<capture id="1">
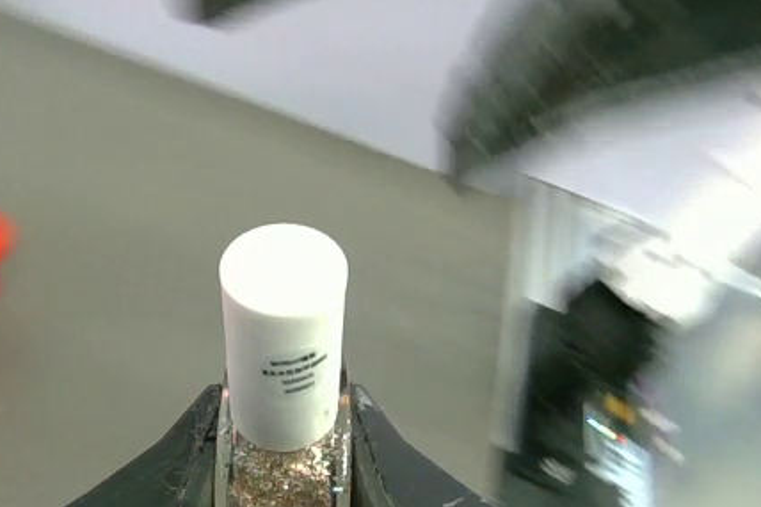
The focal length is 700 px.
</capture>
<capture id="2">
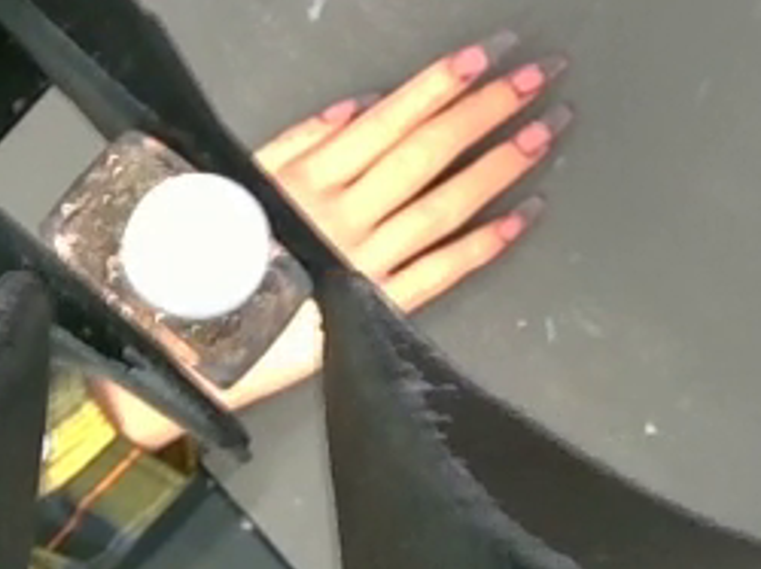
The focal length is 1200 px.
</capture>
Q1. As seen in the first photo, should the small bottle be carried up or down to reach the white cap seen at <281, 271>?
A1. up

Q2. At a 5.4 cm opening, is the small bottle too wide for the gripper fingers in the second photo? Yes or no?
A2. no

